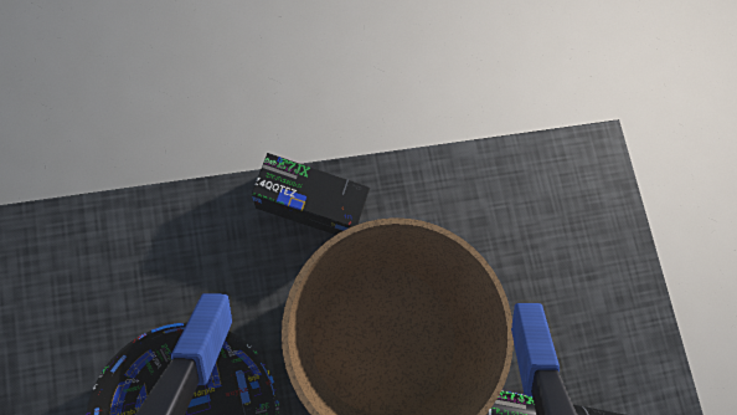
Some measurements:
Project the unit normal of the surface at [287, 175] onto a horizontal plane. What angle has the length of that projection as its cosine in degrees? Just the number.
90
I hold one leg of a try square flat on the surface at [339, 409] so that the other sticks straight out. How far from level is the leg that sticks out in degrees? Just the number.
20
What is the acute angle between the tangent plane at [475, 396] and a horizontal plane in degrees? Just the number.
85
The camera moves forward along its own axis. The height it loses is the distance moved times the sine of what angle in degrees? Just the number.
73
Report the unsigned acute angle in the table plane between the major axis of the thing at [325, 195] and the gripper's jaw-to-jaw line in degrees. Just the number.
15
